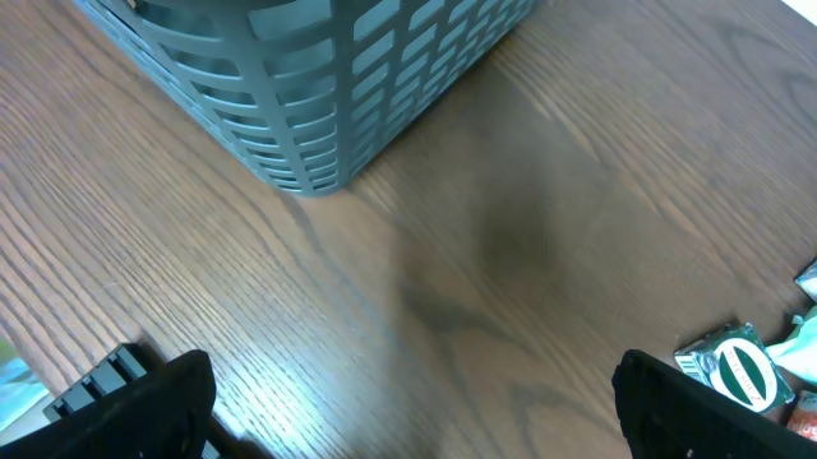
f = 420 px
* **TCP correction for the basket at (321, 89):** left by 0.040 m, up by 0.047 m
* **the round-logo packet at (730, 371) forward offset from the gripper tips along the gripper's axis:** 0.168 m
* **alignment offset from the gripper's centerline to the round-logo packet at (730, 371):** right by 0.248 m, down by 0.166 m
